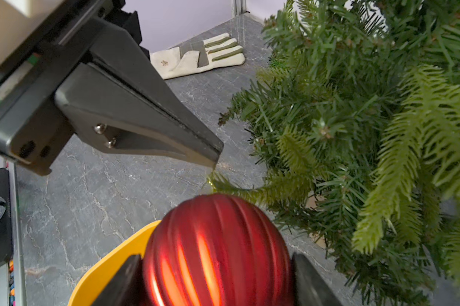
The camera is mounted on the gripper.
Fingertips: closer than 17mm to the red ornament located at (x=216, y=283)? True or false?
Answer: false
